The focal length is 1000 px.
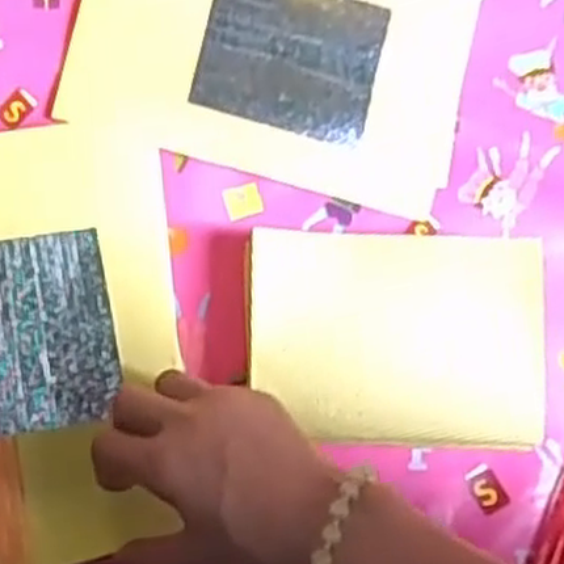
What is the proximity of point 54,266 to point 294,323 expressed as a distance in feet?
0.45

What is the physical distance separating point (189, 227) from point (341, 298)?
0.325 feet

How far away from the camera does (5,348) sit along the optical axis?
50.2cm

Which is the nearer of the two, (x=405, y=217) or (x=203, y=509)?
(x=203, y=509)

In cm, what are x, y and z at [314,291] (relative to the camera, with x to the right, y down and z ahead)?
(1.8, 0.6, 56.5)

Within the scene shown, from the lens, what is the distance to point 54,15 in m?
0.59

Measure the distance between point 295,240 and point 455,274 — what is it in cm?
9.2

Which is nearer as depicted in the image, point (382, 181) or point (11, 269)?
point (11, 269)

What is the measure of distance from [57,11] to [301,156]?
166 millimetres

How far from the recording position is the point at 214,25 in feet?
2.01

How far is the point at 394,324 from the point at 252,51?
184mm

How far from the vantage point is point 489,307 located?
22.63 inches

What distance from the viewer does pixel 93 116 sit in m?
0.58

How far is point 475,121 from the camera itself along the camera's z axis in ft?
2.09

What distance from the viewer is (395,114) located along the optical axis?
623 mm

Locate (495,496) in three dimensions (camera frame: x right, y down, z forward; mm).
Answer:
(126, 127, 600)

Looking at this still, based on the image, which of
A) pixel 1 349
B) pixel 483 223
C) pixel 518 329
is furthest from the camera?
pixel 483 223

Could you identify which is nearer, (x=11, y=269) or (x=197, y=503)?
(x=197, y=503)

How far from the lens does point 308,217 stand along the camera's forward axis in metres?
0.61

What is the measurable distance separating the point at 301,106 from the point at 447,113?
0.09 m

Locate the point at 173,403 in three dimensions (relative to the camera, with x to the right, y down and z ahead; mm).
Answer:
(-48, 54, 445)

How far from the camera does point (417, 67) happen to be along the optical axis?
2.066ft

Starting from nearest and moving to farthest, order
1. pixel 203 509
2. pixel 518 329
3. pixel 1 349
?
pixel 203 509 → pixel 1 349 → pixel 518 329
